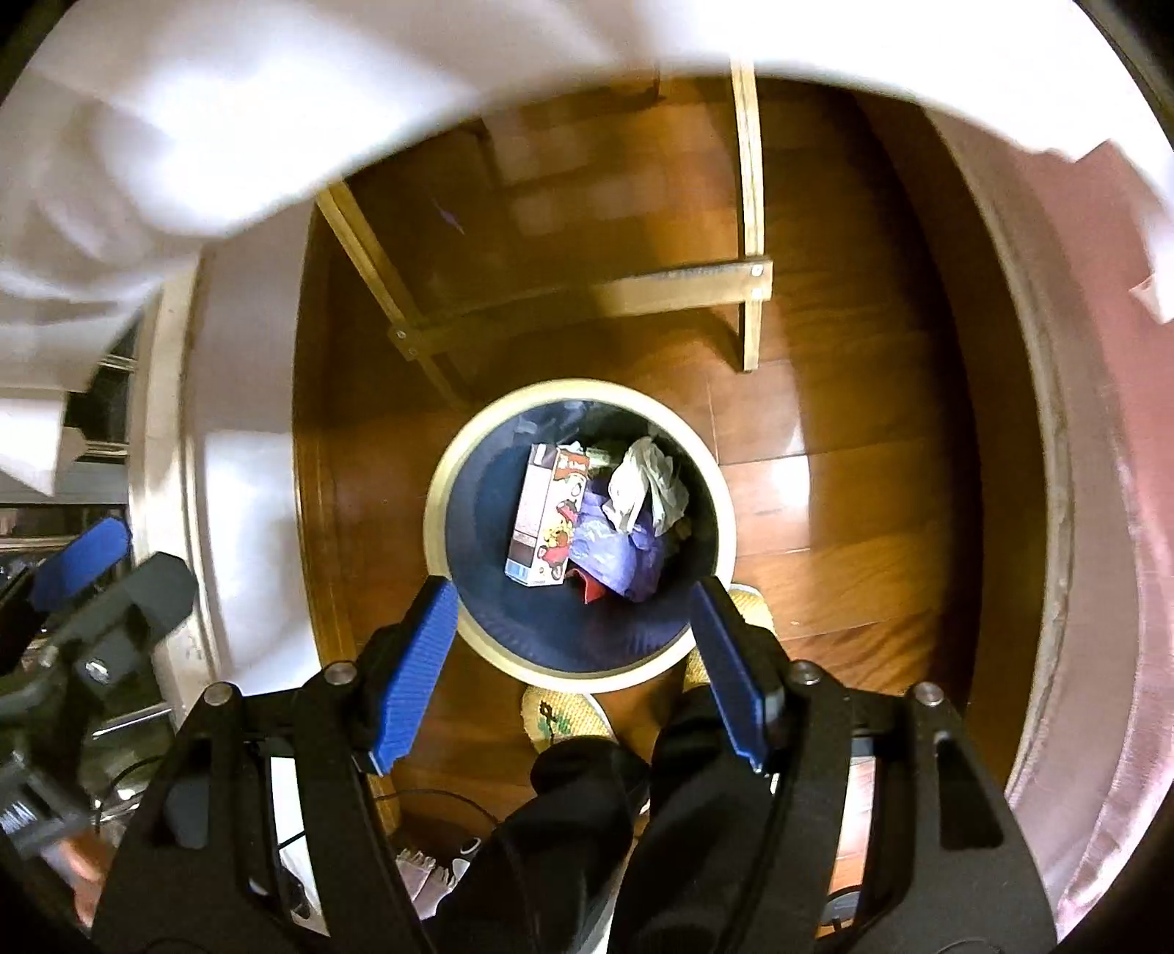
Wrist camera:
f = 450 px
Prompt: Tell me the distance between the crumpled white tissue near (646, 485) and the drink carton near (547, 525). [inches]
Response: I get 4.1in.

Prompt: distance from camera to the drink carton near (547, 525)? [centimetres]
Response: I'd say 44.4cm.

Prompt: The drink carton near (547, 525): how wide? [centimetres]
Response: 6.0cm

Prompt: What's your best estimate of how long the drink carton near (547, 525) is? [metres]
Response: Around 0.145m, longest side.

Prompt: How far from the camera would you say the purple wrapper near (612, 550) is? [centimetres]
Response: About 47.4cm from the camera.

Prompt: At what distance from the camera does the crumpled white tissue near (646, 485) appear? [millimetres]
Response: Approximately 427mm.

